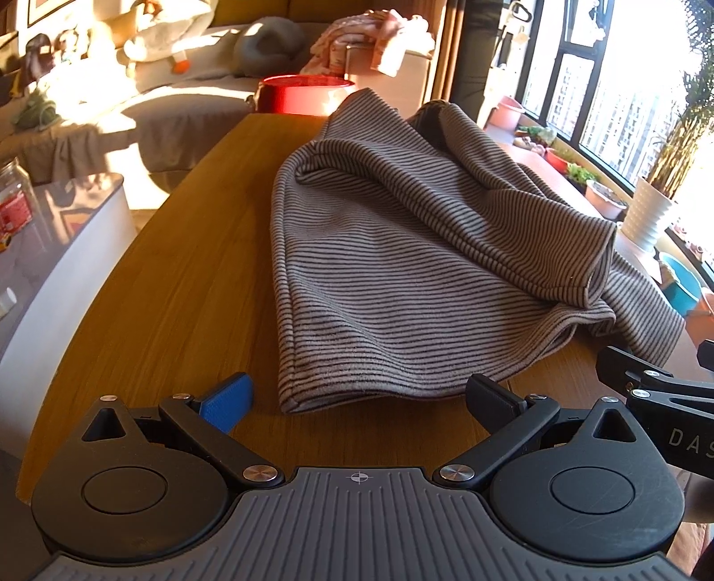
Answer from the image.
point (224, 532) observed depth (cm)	4.3
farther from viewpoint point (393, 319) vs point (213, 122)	point (213, 122)
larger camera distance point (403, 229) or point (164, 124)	point (164, 124)
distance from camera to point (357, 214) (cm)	26.2
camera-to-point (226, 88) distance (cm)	96.6
